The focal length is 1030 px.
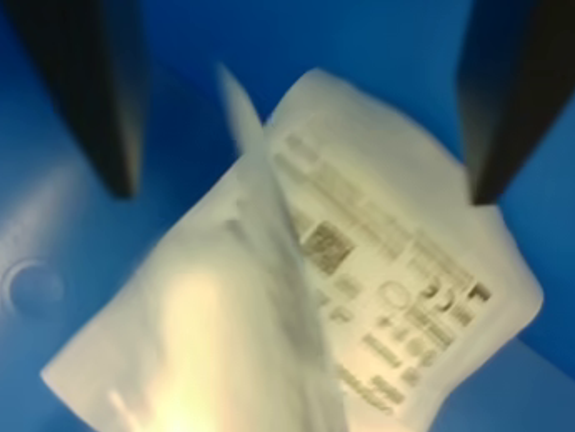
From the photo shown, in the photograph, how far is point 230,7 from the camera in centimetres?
22.3

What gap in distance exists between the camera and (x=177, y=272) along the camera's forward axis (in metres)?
0.197

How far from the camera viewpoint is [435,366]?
8.11 inches

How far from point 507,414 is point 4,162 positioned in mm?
135

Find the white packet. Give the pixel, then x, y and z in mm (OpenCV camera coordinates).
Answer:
(279, 427), at (-2, 39, 189)

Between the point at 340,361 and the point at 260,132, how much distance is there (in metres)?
0.051

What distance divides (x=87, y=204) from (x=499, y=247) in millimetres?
98

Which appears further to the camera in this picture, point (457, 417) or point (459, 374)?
point (457, 417)

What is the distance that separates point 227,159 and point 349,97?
53 mm

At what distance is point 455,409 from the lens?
25.1 centimetres

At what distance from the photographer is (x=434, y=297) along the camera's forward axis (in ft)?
0.672

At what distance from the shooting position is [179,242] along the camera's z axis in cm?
20.6

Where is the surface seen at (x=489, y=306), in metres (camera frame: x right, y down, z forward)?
(0.040, 0.018, 0.208)

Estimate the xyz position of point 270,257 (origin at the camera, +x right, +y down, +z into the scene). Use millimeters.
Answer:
(-3, 8, 201)

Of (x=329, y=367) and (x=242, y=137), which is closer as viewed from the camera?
(x=329, y=367)

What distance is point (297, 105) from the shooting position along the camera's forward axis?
21.1cm

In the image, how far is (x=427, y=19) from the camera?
188mm
